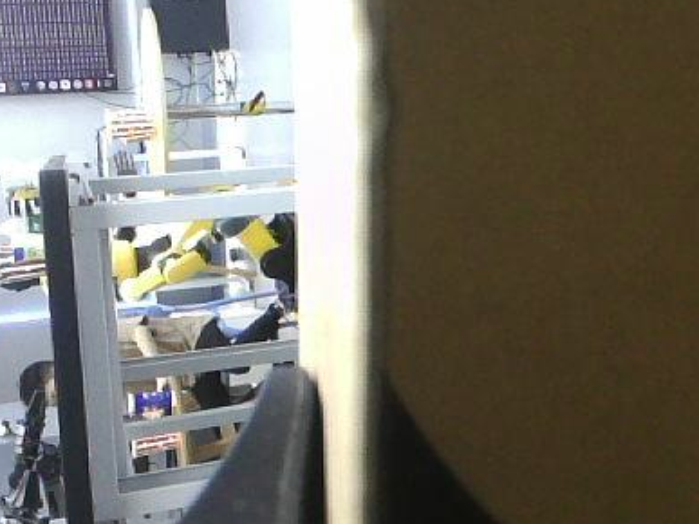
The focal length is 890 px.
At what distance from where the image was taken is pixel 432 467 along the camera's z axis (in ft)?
0.299

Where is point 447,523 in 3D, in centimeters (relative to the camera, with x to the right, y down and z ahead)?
(0.9, 2.3, 8.1)

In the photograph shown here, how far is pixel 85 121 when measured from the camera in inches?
220.99

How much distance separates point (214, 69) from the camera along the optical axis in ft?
17.984

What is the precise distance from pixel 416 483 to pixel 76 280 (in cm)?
162.9

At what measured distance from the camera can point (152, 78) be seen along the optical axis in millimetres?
3234

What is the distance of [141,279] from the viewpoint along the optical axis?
3.533 meters

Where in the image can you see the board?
(618, 170)

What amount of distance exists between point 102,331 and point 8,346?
178.68 inches

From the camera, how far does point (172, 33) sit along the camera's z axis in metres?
5.368

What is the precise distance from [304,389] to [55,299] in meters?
1.605

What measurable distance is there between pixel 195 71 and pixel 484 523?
5.606 meters

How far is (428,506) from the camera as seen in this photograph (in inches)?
3.31

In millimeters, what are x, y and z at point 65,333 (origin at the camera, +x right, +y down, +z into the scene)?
(-520, 130, 1641)

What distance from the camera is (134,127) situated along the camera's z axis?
138.14 inches
